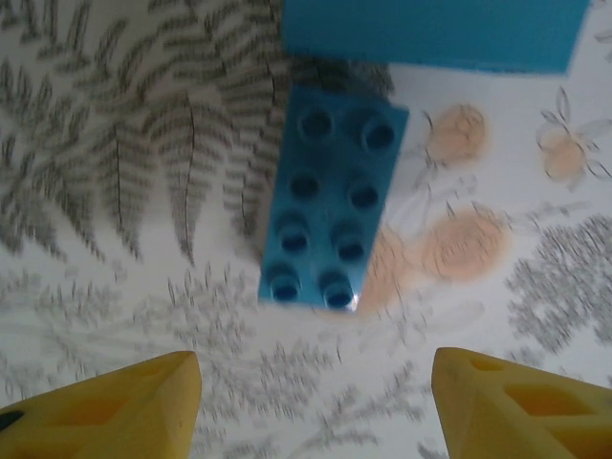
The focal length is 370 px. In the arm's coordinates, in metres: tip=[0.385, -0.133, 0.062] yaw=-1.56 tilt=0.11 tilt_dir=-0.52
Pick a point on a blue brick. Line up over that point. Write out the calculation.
Blue brick: at (330, 206)
Spot straight below the gripper: (311, 313)
Gap right in the picture ≈ 0.005 m
Gap up in the picture ≈ 0.035 m
Picture right, in the arm's axes = (cos(yaw), sin(yaw)) = (cos(-1.56), sin(-1.56)) = (0.011, -1.000)
Picture up, in the arm's axes = (-sin(yaw), cos(yaw)) = (1.000, 0.011)
Move = gap right · picture right + gap up · picture up = 0.005 · (0.011, -1.000) + 0.035 · (1.000, 0.011) = (0.035, -0.005) m
New position = tip + move = (0.385, -0.133) + (0.035, -0.005) = (0.420, -0.138) m
Length of the move = √(0.035² + (-0.005)²) = 0.035 m
Lined up to begin with (within 0.02 m)? 0.035 ≥ 0.02, so no
